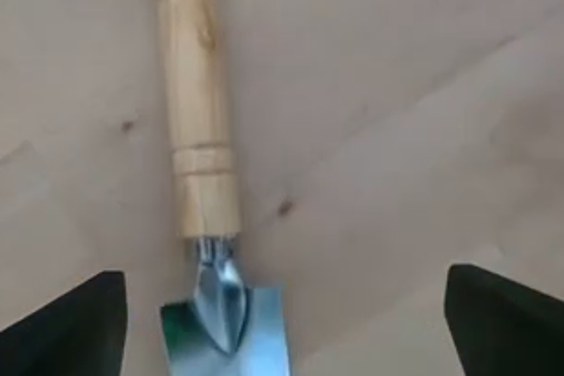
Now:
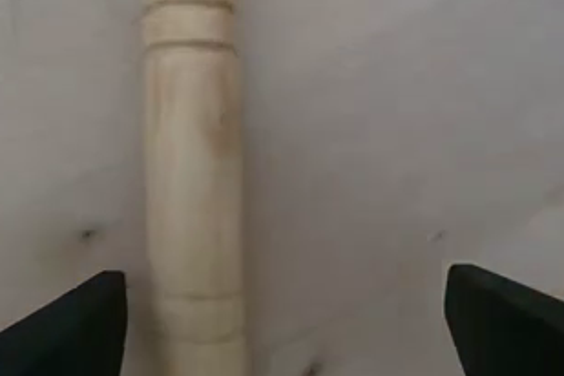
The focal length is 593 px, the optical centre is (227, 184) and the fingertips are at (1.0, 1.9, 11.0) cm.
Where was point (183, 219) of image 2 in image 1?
[189, 100]
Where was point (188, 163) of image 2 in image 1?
[190, 63]
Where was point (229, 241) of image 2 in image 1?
[220, 109]
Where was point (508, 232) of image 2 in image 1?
[411, 106]
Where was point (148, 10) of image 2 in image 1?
out of view
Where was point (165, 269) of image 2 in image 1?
[178, 132]
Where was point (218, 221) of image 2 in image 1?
[211, 97]
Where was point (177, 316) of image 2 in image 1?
[188, 160]
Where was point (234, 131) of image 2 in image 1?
[217, 43]
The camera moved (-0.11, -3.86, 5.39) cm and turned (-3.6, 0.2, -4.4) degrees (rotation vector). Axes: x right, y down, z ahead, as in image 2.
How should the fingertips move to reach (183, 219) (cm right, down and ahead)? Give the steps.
In image 1: (189, 100)
Lens distortion: small
Corrected for the turn = (189, 100) rotated by (3.6, -0.2, 4.4) degrees = (195, 59)
Parallax in y = 59 - 219 = -160 px
Pixels from centre = 59 - 184 = -125 px
Depth = (focal length * move down - pixels from centre * move ahead) / parallax = (593 * (-3.86) - (-125) * 5.39) / (-160) = (-2288.98 - (-673.75)) / (-160) = -1615.23 / (-160) = 10.1 cm
Right of the camera = (x - centre x) * depth / focal length = (183 - 227) * 10.1 / 593 = -0.7 cm
Down from the camera = (y - centre y) * depth / focal length = (219 - 184) * 10.1 / 593 = 0.6 cm
From the fingertips = (right, down, depth) - fingertips = (-0.7, 0.6, 10.1) - (1.0, 1.9, 11.0) = (-1.7, -1.3, -0.9) cm
Between the fingers? maybe
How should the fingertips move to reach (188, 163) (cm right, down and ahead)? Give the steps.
In image 1: (190, 63)
Lens distortion: small
Corrected for the turn = (190, 63) rotated by (3.6, -0.2, 4.4) degrees = (198, 21)
Parallax in y = 21 - 163 = -142 px
Pixels from centre = 21 - 184 = -163 px
Depth = (focal length * move down - pixels from centre * move ahead) / parallax = (593 * (-3.86) - (-163) * 5.39) / (-142) = (-2288.98 - (-878.57)) / (-142) = -1410.41 / (-142) = 9.9 cm
Right of the camera = (x - centre x) * depth / focal length = (188 - 227) * 9.9 / 593 = -0.7 cm
Down from the camera = (y - centre y) * depth / focal length = (163 - 184) * 9.9 / 593 = -0.4 cm
From the fingertips = (right, down, depth) - fingertips = (-0.7, -0.4, 9.9) - (1.0, 1.9, 11.0) = (-1.7, -2.3, -1.1) cm
Between the fingers? no
